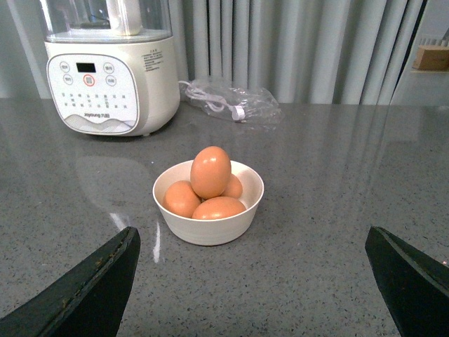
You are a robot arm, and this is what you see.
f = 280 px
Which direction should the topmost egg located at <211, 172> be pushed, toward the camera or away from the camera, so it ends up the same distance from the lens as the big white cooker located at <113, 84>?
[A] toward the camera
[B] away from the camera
[B]
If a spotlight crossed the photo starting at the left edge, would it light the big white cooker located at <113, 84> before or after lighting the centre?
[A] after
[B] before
[B]
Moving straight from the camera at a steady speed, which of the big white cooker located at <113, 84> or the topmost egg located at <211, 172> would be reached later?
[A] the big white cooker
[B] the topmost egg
[A]
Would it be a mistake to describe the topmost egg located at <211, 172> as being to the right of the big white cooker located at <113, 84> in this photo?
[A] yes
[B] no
[B]
